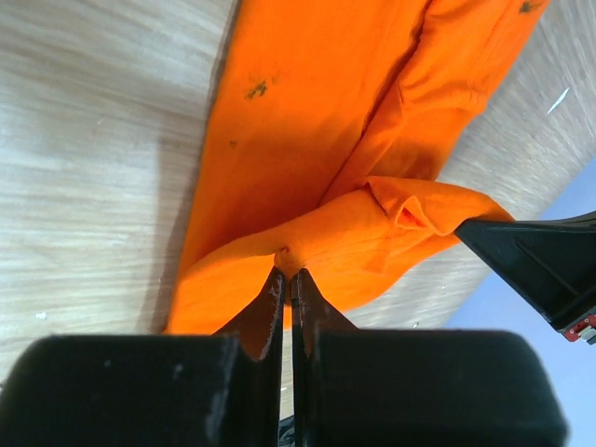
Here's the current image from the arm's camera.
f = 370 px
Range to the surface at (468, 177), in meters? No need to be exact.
Somewhere near 0.36 m.
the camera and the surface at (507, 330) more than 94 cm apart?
No.
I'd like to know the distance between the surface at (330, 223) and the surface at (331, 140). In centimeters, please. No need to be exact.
Just about 5 cm.
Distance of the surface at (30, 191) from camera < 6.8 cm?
No.
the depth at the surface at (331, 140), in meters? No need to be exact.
It's about 0.20 m away.
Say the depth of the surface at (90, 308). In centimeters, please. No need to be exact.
The surface at (90, 308) sits about 19 cm away.
